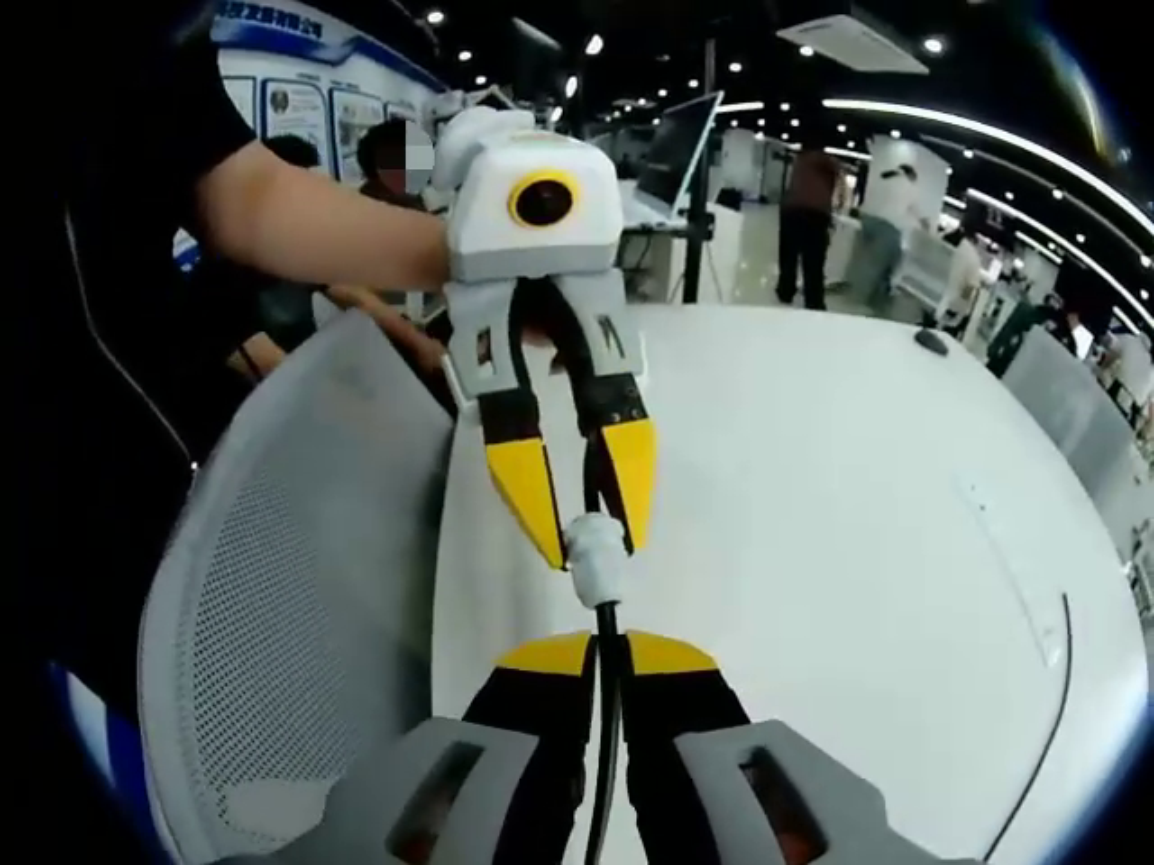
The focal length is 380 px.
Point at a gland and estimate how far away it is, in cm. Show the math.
Location: (595, 546)
Edge pixels: (567, 566), (627, 554)
Size in the image = sqrt((627 - 567)^2 + (566 - 554)^2) = 61 px
True size: about 2.1 cm
Distance = focal length * true size / size in the image = 380 * 2.1 / 61 = 13.1 cm
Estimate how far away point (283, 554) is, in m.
0.17
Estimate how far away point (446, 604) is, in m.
0.25
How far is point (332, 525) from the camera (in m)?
0.22
